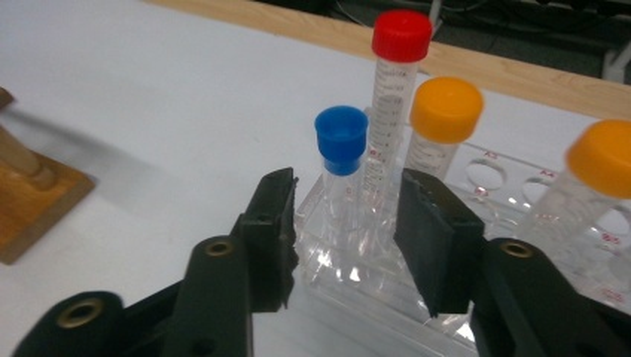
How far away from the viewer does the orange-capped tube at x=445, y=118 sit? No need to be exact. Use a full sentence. Looking through the camera, the orange-capped tube at x=445, y=118 is about 10 centimetres away.
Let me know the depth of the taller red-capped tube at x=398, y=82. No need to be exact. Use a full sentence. Measured from the camera, the taller red-capped tube at x=398, y=82 is 13 centimetres away.
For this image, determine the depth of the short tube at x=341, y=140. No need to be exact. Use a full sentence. The photo places the short tube at x=341, y=140 at a depth of 10 centimetres.
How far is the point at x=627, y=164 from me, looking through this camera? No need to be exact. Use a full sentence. Judging by eye, the point at x=627, y=164 is 8 centimetres from the camera.
